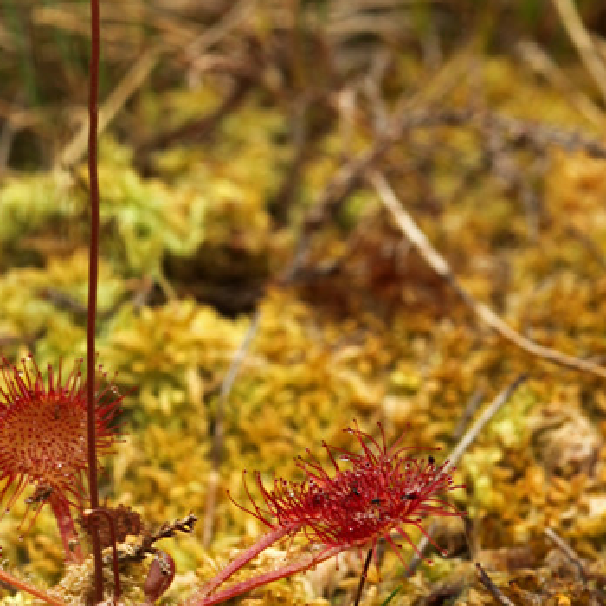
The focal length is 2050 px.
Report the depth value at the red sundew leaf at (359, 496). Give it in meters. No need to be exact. 0.25m.
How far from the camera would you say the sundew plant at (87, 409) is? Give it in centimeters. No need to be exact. 25cm.
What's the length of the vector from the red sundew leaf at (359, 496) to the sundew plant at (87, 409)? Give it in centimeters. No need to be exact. 4cm.
